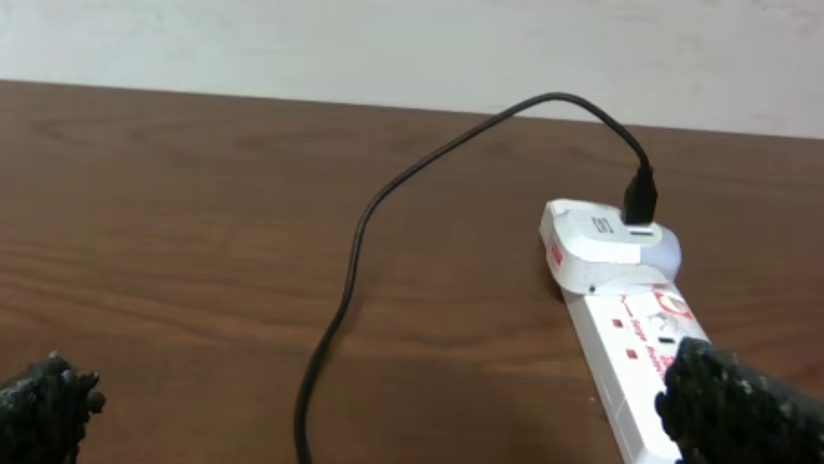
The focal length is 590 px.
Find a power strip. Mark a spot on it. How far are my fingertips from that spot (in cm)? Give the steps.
Where the fingertips would meet: at (355, 407), depth ~ 9.5 cm
Power strip: at (612, 260), depth ~ 31.9 cm
Forward = object depth - fingertip depth = 31.9 - 9.5 = 22.4 cm
Right of the fingertips ~ 14.0 cm
Down from the fingertips ~ 0.3 cm
Straight-line distance = sqrt(forward**2 + right**2 + down**2) = sqrt(22.4**2 + 14.0**2 + 0.3**2) = 26.4 cm
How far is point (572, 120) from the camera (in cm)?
60.5
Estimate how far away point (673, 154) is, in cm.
54.9
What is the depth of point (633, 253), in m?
0.320
